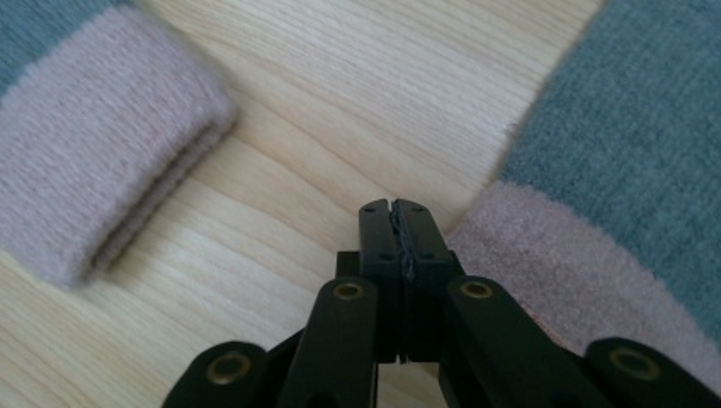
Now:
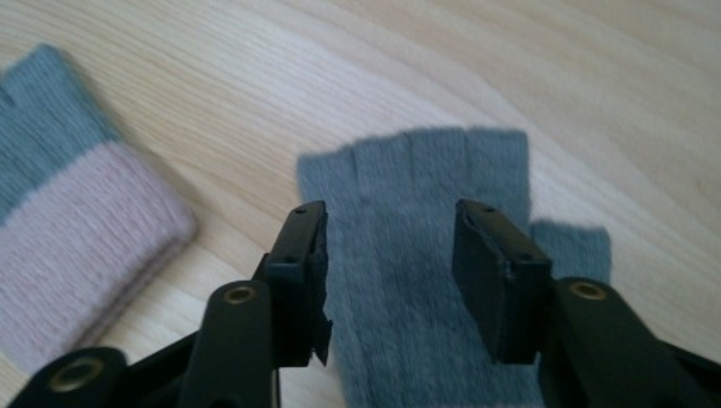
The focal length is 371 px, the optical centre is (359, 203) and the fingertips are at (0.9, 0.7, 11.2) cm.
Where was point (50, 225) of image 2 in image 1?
[56, 103]
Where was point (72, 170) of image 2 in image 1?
[78, 38]
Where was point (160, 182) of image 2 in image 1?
[190, 55]
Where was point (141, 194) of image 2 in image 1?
[169, 66]
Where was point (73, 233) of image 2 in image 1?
[87, 112]
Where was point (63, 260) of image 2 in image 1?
[77, 146]
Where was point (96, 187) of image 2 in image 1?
[110, 58]
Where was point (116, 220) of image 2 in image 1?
[139, 96]
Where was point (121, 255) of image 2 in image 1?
[149, 139]
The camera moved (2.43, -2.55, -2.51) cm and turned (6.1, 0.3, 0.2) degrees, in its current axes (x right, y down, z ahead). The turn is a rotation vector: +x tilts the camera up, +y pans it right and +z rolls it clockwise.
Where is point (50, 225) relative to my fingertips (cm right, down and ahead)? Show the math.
Same point in image 1: (56, 103)
Lens distortion: small
Without the rotation = (56, 103) rotated by (-6.1, -0.3, -0.2) degrees = (59, 145)
Shift in y = 145 - 225 = -80 px
Pixels from centre = 145 - 203 = -58 px
Depth = (focal length * move down - pixels from centre * move ahead) / shift = (371 * (-2.55) - (-58) * (-2.51)) / (-80) = (-946.05 - 145.58) / (-80) = -1091.63 / (-80) = 13.6 cm
Right of the camera ~ -11.5 cm
Down from the camera ~ 0.8 cm
Offset = (right, down, depth) - fingertips = (-11.5, 0.8, 13.6) - (0.9, 0.7, 11.2) = (-12.4, 0.1, 2.4) cm
Is that point where the fingertips would close? no
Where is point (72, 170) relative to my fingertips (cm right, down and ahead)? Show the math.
Same point in image 1: (78, 38)
Lens distortion: small
Without the rotation = (78, 38) rotated by (-6.1, -0.3, -0.2) degrees = (86, 84)
Shift in y = 84 - 170 = -86 px
Pixels from centre = 84 - 203 = -119 px
Depth = (focal length * move down - pixels from centre * move ahead) / shift = (371 * (-2.55) - (-119) * (-2.51)) / (-86) = (-946.05 - 298.69) / (-86) = -1244.74 / (-86) = 14.5 cm
Right of the camera ~ -11.4 cm
Down from the camera ~ -1.3 cm
Offset = (right, down, depth) - fingertips = (-11.4, -1.3, 14.5) - (0.9, 0.7, 11.2) = (-12.3, -2.0, 3.3) cm
Is that point where the fingertips would close? no
